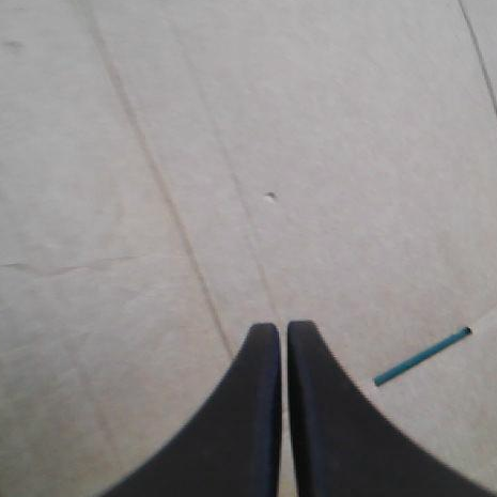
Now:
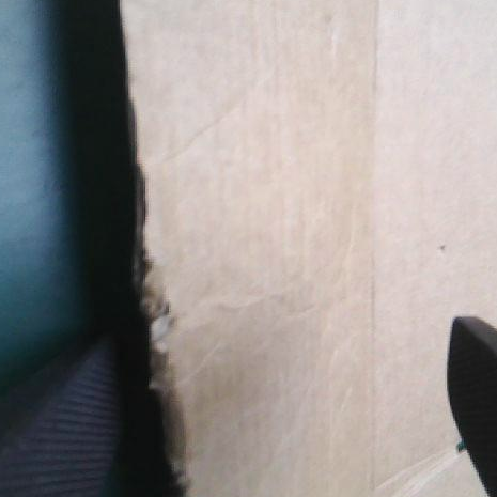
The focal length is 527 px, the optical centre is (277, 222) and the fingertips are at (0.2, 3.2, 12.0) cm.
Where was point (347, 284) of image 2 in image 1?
[132, 246]
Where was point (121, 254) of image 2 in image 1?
out of view
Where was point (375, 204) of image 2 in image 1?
[158, 173]
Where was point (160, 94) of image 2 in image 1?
out of view
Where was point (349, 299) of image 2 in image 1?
[140, 258]
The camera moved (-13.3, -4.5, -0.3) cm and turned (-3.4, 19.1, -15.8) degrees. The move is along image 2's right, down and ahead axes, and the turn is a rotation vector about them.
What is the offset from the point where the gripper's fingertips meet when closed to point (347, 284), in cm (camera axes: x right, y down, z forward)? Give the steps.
In image 1: (132, 246)
Lens distortion: small
Corrected for the turn = (132, 246) rotated by (3.4, -19.1, 15.8) degrees = (-80, 142)
Shift in x = -80 - 347 = -427 px
Pixels from centre = -80 - 277 = -357 px
Depth = (focal length · move right - pixels from centre · move ahead) / shift = (527 · (-13.3) - (-357) · (-0.3)) / (-427) = (-7009.1 - 107.1) / (-427) = -7116.2 / (-427) = 16.7 cm
Right of the camera = (x - centre x) · depth / focal length = (347 - 277) · 16.7 / 527 = 2.2 cm
Down from the camera = (y - centre y) · depth / focal length = (284 - 222) · 16.7 / 527 = 2.0 cm
Offset = (right, down, depth) - fingertips = (2.2, 2.0, 16.7) - (0.2, 3.2, 12.0) = (2.0, -1.2, 4.7) cm
Between the fingers? no
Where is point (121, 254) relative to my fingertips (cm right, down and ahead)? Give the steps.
In image 1: out of view, so can't triangulate
Depth by eye ≈ 12.5 cm
Right of the camera = (x - centre x) · depth / focal length = (121 - 277) · 12.5 / 527 = -3.7 cm
Down from the camera = (y - centre y) · depth / focal length = (254 - 222) · 12.5 / 527 = 0.8 cm
Offset = (right, down, depth) - fingertips = (-3.7, 0.8, 12.5) - (0.2, 3.2, 12.0) = (-3.9, -2.4, 0.5) cm
Between the fingers? no
